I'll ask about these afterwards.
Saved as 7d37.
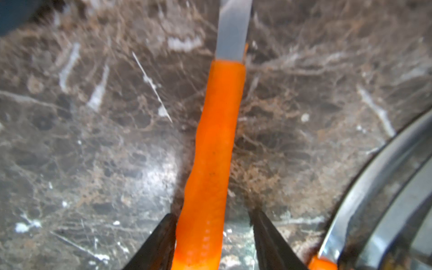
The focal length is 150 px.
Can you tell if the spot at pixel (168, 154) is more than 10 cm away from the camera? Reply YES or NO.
NO
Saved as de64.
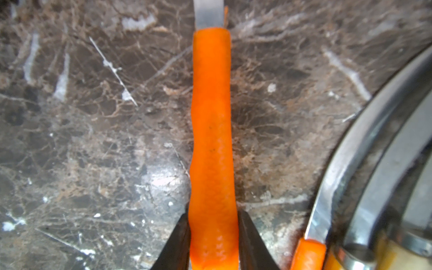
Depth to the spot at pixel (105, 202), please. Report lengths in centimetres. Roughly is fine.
10 cm
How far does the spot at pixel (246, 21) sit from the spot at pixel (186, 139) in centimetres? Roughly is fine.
6 cm
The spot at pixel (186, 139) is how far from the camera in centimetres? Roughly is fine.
8 cm
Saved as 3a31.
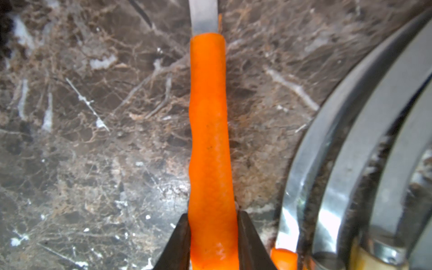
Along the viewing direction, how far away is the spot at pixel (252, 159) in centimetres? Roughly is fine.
9 cm
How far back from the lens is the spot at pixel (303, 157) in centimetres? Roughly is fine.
8 cm
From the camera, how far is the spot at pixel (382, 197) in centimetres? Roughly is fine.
8 cm
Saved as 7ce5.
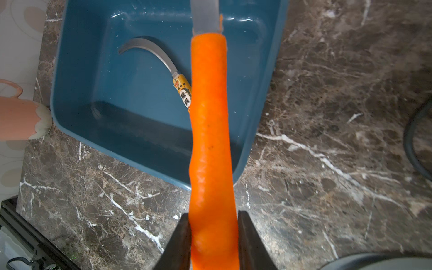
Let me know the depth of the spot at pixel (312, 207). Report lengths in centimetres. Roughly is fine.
20 cm
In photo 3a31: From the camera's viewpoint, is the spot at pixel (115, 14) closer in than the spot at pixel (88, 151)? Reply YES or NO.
YES
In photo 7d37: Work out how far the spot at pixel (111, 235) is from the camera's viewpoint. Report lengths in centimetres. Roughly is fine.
10 cm
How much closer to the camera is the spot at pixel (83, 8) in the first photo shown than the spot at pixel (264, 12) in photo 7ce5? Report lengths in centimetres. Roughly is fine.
12 cm
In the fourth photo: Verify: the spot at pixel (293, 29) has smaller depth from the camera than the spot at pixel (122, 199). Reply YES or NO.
YES
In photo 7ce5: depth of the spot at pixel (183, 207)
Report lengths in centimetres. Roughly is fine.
26 cm
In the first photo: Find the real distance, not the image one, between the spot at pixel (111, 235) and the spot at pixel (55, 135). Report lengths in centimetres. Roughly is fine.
7 cm
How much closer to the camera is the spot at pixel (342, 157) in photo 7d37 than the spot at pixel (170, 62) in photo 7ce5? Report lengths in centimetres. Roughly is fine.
17 cm
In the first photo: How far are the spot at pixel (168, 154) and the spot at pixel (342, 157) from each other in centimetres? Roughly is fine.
10 cm
